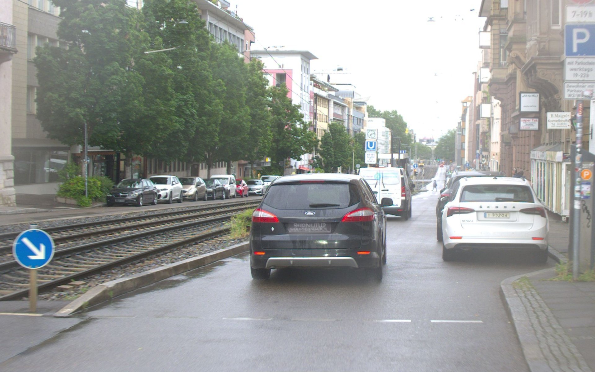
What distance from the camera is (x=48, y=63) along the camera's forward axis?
5292 cm

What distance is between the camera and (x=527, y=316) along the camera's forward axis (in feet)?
35.2

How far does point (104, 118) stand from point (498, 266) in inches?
1598

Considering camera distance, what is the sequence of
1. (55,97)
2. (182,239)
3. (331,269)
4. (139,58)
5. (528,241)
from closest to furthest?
1. (331,269)
2. (528,241)
3. (182,239)
4. (55,97)
5. (139,58)

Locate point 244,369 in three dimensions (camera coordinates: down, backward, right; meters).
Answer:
(1.47, -8.35, -0.41)

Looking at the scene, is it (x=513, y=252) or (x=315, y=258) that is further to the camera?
(x=513, y=252)

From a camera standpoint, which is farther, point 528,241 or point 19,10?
point 19,10

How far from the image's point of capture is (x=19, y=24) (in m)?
46.4

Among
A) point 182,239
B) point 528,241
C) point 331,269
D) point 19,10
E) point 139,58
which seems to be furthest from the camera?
point 139,58

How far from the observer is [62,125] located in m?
54.1

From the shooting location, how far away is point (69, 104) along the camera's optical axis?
175ft

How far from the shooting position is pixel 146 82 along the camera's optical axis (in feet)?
184

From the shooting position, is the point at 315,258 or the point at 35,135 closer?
the point at 315,258

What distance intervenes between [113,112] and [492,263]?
154 feet

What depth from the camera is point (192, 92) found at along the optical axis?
235 ft

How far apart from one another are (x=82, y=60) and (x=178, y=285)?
40205 mm

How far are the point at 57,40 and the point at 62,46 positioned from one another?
480cm

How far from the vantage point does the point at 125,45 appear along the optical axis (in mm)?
54578

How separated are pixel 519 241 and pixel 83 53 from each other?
3946 cm

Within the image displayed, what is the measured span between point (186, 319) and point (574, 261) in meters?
8.51

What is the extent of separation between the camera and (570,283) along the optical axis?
44.7ft

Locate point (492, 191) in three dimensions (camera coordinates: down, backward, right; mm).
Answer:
(139, -17036, 3164)

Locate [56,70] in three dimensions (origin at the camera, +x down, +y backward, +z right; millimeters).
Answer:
(-5576, -53234, -12000)
